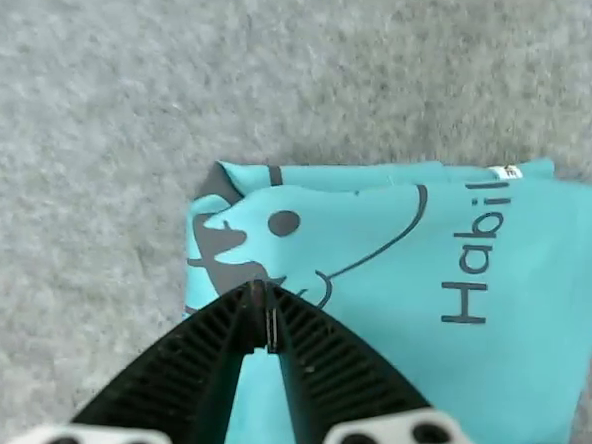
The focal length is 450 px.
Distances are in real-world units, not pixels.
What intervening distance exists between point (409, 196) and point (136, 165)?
105 millimetres

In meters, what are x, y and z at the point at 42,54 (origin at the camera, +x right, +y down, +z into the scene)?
(-0.095, -0.063, 0.168)

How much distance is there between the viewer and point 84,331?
17.7 centimetres

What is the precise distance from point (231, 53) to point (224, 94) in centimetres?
1.6

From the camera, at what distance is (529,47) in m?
0.190

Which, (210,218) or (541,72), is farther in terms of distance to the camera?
(541,72)

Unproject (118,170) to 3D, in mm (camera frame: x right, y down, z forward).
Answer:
(-69, -20, 175)

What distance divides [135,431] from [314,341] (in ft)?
0.136

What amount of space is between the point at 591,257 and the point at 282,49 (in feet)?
0.489

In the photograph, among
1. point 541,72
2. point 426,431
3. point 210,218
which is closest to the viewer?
point 426,431

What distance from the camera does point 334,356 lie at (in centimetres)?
9.8

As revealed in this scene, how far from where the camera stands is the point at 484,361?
18.6cm

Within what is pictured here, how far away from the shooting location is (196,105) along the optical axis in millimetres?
177

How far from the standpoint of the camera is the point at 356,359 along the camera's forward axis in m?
0.096

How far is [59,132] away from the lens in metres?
0.171

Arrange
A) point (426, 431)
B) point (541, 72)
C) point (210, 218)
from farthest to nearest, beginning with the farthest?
point (541, 72), point (210, 218), point (426, 431)

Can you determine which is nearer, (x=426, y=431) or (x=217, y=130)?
(x=426, y=431)

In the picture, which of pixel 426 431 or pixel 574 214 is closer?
pixel 426 431

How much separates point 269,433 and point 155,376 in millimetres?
99

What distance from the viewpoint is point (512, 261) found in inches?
7.21

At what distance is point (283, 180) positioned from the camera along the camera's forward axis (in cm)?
17.9

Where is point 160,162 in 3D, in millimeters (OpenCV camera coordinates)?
(-53, -23, 177)
